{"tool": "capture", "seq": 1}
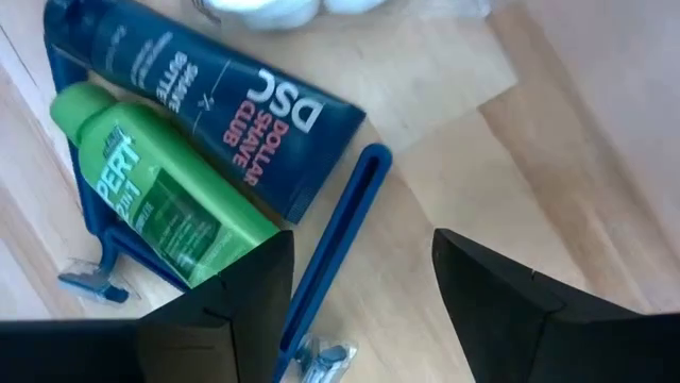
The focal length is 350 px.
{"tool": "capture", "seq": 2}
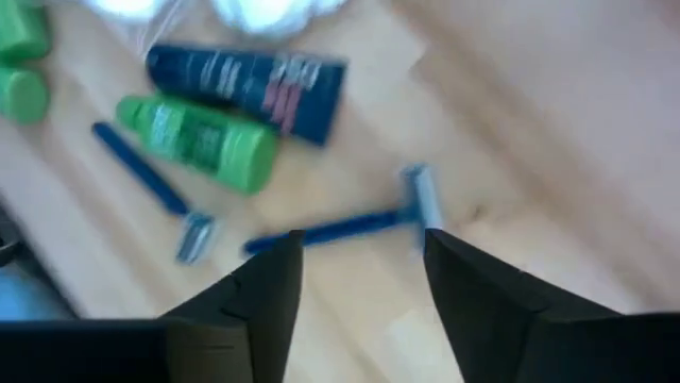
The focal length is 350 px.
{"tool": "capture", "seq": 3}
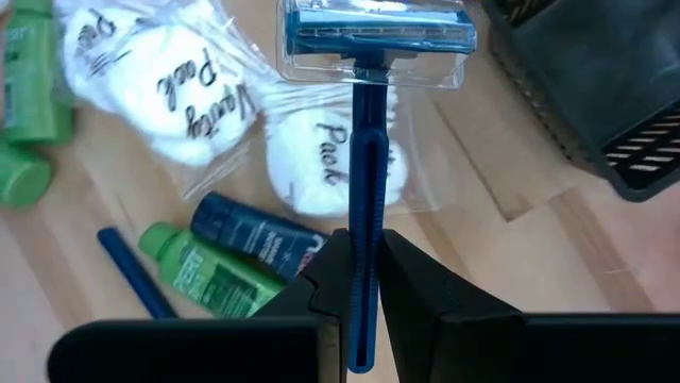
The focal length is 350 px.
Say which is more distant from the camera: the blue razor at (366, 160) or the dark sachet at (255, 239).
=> The dark sachet lies farther out.
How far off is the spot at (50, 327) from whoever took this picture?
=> 0.241 metres from the camera.
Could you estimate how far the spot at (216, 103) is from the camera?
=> I'd say 0.197 metres.
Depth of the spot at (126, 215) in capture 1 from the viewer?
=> 0.120 metres.
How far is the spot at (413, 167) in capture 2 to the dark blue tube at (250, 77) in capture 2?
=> The distance is about 0.093 metres.
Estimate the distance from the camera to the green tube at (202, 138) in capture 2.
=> Looks like 0.178 metres.
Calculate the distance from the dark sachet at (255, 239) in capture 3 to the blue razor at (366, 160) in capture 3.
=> Just about 0.123 metres.
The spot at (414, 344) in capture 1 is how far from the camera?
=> 0.122 metres from the camera.
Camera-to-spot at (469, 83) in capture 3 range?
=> 0.201 metres.
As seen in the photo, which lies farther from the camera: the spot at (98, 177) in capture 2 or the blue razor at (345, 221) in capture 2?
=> The spot at (98, 177) in capture 2 is farther.
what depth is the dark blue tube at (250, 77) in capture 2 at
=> Depth: 0.172 metres.
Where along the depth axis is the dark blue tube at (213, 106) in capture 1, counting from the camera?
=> Close to 0.105 metres.
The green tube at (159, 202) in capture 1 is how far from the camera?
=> Roughly 0.114 metres.
